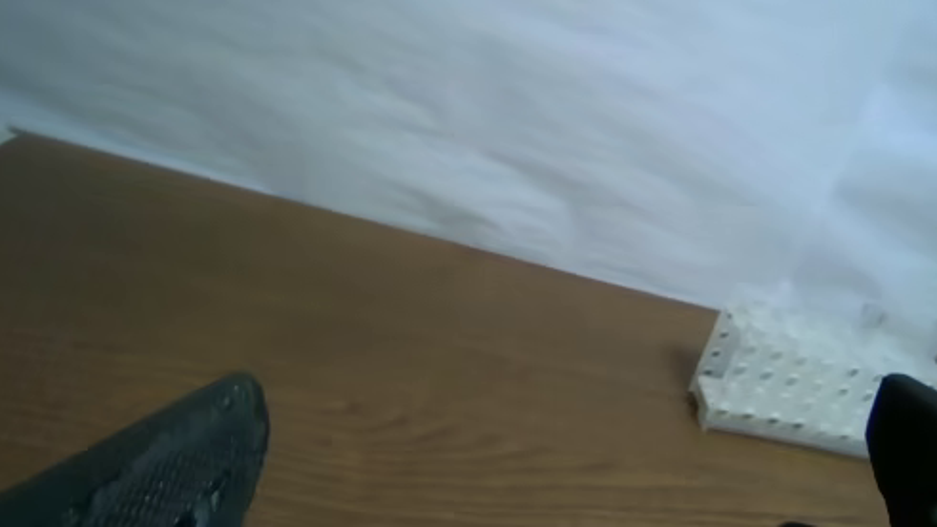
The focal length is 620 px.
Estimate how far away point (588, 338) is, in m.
0.567
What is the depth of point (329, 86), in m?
0.609
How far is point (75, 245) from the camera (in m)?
0.486
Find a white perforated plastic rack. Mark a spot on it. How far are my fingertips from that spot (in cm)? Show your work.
Where the fingertips would meet: at (564, 413), depth ≈ 9.6 cm
White perforated plastic rack: at (798, 361), depth ≈ 47.5 cm
Ahead = object depth - fingertip depth = 47.5 - 9.6 = 37.9 cm
Right of the fingertips ≈ 18.1 cm
Down from the fingertips ≈ 10.0 cm
Distance = √(ahead² + right² + down²) = √(37.9² + 18.1² + 10.0²) = 43.2 cm
